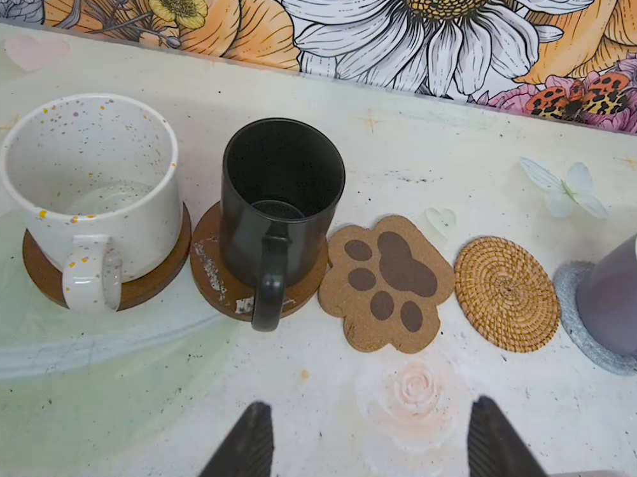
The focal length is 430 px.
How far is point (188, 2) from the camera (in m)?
0.453
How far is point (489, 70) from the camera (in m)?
0.557
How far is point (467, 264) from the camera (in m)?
0.410
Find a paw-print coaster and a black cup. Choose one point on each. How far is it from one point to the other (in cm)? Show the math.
Paw-print coaster: at (385, 285), depth ~ 37.0 cm
Black cup: at (284, 168), depth ~ 33.2 cm
Difference in the image plane ~ 12.2 cm
Depth difference = 37.0 - 33.2 = 3.8 cm
Straight-line distance = sqrt(difference in the image plane**2 + depth difference**2) = sqrt(12.2**2 + 3.8**2) = 12.8 cm
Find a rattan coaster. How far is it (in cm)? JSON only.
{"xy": [504, 287], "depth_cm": 40.8}
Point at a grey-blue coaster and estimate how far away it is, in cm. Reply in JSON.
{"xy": [573, 271], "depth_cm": 44.3}
